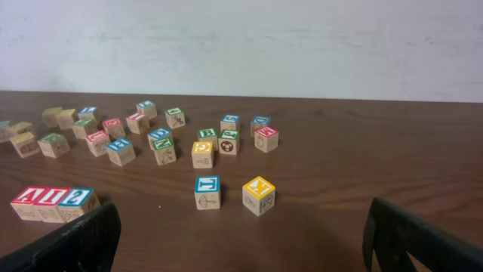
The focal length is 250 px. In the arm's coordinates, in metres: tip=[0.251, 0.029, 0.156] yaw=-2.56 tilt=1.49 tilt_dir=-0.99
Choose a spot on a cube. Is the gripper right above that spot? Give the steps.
Cube: pixel (259, 189)
Going straight down, the gripper lands: below the picture
Error right in the picture ≈ 0.018 m
Error up in the picture ≈ 0.164 m
Picture right, in the arm's axes = (cos(yaw), sin(yaw)) = (cos(-2.56), sin(-2.56)) = (-0.836, -0.549)
Picture up, in the arm's axes = (-sin(yaw), cos(yaw)) = (0.549, -0.836)
Move = error right × picture right + error up × picture up = 0.018 × (-0.836, -0.549) + 0.164 × (0.549, -0.836) = (0.075, -0.147) m
Target = tip + move = (0.251, 0.029) + (0.075, -0.147) = (0.326, -0.118) m
Distance to move = √(0.075² + (-0.147)²) = 0.165 m
Lined up (within 0.02 m)? 0.165 ≥ 0.02, so no
